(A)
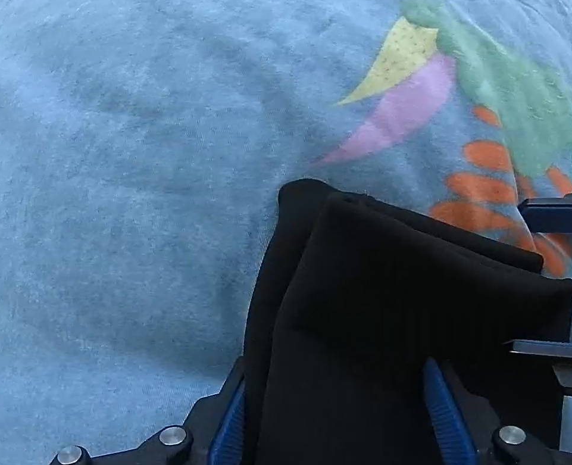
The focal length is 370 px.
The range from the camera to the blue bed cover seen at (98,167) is 123 mm.
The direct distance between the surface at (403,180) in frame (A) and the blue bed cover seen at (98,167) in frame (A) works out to 113 mm.
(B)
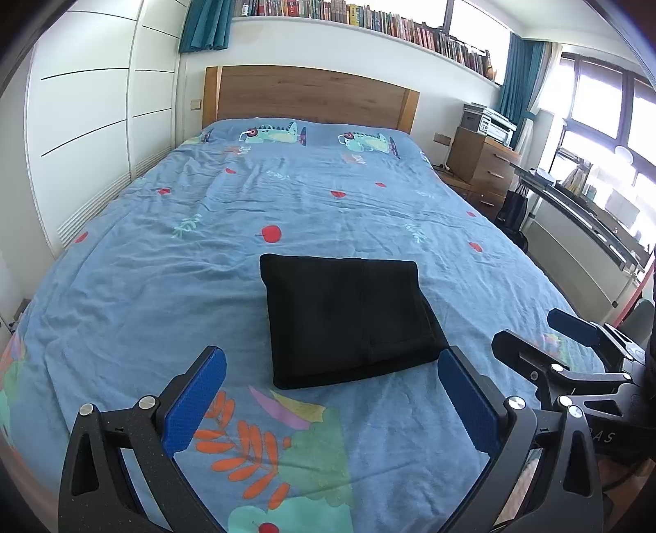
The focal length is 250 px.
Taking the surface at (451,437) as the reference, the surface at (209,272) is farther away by 140 mm.
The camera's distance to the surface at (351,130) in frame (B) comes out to 1360 mm.
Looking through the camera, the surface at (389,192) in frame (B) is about 829 mm away.
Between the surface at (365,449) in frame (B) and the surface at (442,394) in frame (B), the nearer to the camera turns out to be the surface at (365,449) in frame (B).
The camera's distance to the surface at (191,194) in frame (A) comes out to 122 mm.
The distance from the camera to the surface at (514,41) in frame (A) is 165 mm.
